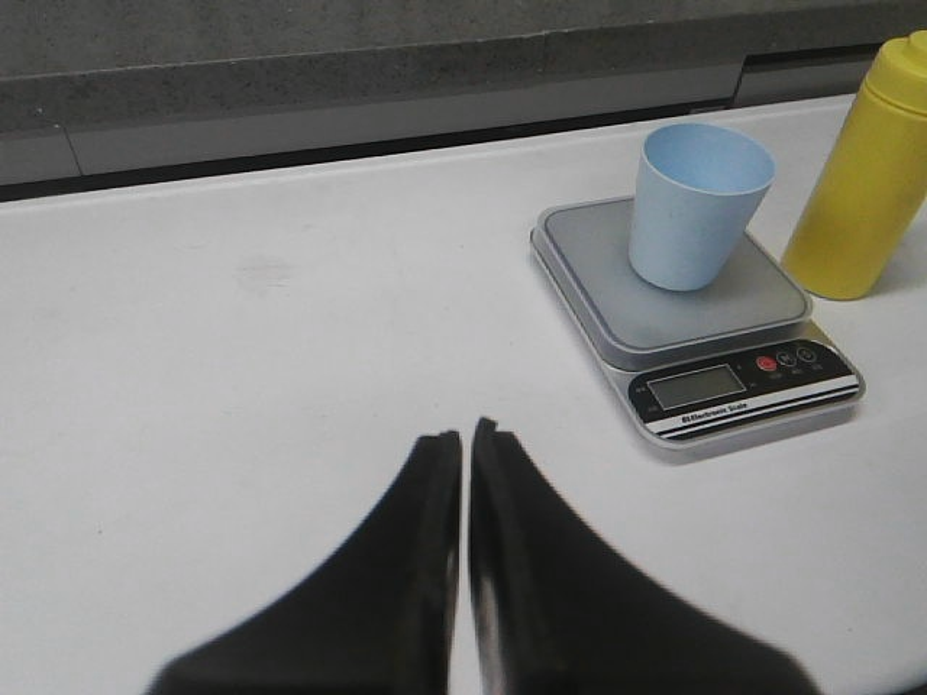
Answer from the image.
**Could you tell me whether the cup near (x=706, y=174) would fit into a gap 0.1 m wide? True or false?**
true

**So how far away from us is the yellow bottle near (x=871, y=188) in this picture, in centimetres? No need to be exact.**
~46 cm

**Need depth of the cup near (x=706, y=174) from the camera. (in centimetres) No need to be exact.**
~44 cm

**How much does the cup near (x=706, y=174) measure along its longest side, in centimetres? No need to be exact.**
~10 cm

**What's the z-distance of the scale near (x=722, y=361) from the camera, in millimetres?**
~430 mm

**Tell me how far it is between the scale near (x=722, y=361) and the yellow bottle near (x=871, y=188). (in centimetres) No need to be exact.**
~16 cm

